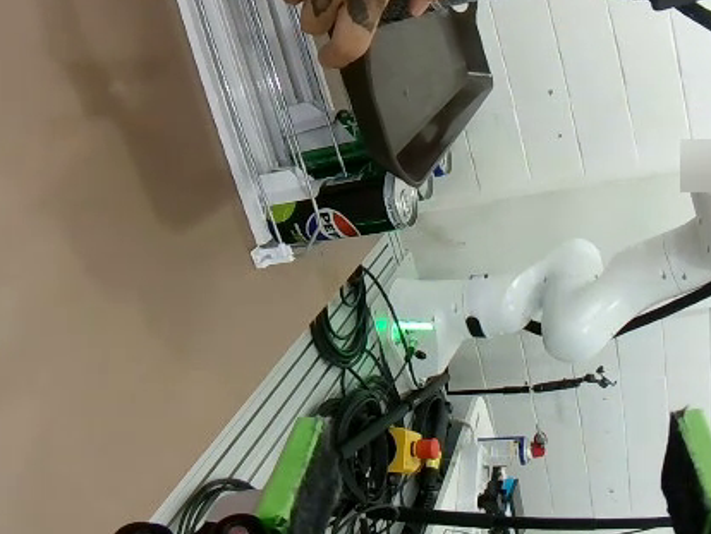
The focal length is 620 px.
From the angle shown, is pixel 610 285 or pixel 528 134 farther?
pixel 528 134

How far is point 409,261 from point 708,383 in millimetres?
1553

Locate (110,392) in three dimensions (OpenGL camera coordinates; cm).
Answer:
(-17.4, -9.0, -41.4)

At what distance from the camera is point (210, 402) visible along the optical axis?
1.661 feet

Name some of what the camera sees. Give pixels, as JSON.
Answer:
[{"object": "tray", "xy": [419, 97]}]

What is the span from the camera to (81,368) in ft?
1.291

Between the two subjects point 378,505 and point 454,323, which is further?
point 454,323

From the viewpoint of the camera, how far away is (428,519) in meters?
0.851

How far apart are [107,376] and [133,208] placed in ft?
0.414

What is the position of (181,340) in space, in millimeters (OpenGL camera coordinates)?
(-140, -60, -485)

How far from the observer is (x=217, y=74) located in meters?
0.539

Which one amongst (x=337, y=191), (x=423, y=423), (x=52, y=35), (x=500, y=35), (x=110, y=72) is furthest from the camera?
(x=500, y=35)

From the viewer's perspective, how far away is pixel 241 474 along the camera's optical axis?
0.747 metres

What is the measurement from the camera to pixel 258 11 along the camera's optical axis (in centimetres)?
60.1

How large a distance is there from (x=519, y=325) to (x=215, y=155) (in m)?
0.691

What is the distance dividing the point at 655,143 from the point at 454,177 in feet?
2.324

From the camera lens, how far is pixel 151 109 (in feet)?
1.554

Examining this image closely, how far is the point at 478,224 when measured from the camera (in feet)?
7.136
